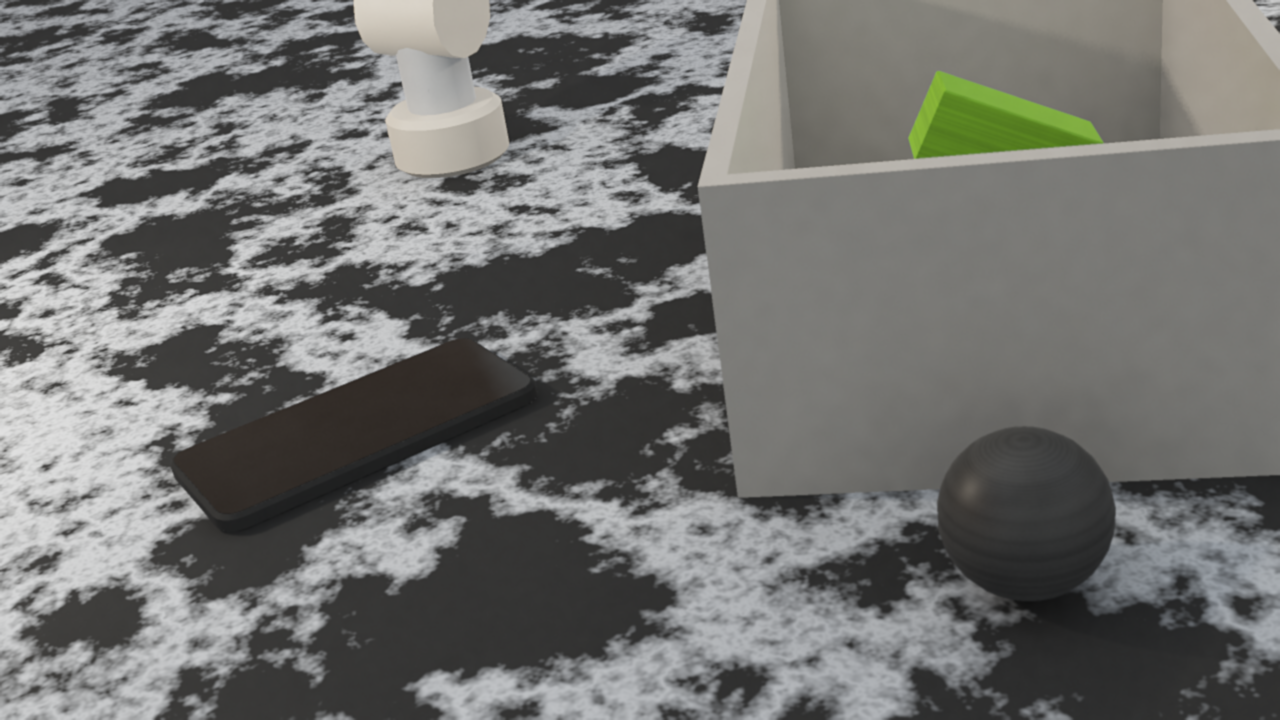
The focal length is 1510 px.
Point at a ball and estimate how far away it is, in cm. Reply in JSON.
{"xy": [1026, 513], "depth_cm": 43.6}
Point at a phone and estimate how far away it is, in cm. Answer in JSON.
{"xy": [349, 433], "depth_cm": 60.6}
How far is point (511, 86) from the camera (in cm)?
102.7
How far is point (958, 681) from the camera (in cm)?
43.9
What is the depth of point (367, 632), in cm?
50.0
